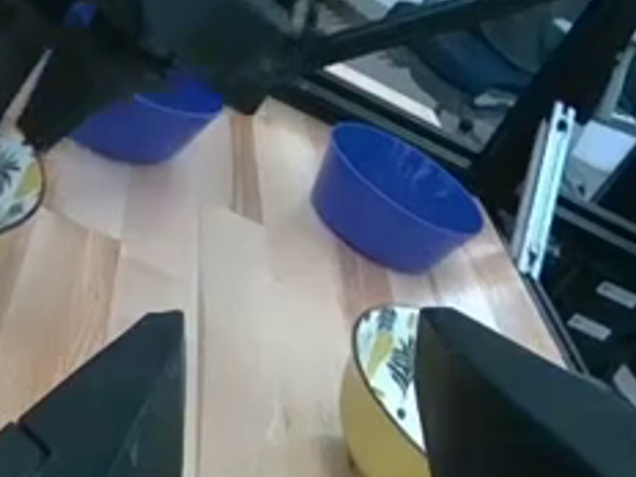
Depth of pixel (x=522, y=4) from the viewer?
Answer: 27.8 inches
Compute the depth of pixel (x=111, y=94) in camera coordinates.
Answer: 14.5 inches
Is pixel (x=390, y=297) out past 40 inches from the camera? (yes/no)
Answer: No
how far away is pixel (x=533, y=39) from the camera in this shot
Answer: 111.6 inches
Say the depth of pixel (x=439, y=56).
Answer: 121.0 inches
What depth would a depth sensor at the camera report for pixel (x=390, y=212)?
Answer: 22.3 inches
